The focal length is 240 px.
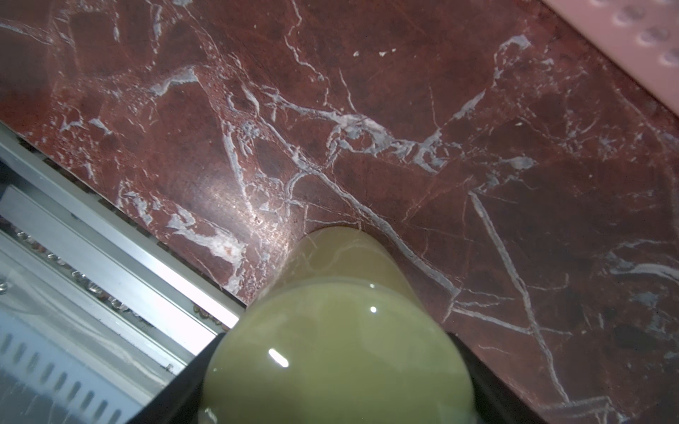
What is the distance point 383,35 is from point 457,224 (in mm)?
114

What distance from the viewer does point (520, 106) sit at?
139 mm

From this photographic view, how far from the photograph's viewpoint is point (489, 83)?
139mm

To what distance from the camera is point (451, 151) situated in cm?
14.4

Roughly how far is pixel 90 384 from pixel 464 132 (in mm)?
294

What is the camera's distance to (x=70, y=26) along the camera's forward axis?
14.7 centimetres

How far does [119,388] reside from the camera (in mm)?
165

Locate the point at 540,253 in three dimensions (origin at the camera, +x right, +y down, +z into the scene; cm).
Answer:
(12.9, 2.6, 14.7)

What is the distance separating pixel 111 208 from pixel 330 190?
0.15 metres

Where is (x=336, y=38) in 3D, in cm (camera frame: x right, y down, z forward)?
(0.2, -9.4, 14.0)

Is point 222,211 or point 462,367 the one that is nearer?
point 462,367

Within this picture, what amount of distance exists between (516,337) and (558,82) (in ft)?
0.48

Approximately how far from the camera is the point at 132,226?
159 mm

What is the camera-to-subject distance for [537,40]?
13.5 centimetres

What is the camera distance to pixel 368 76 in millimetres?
142
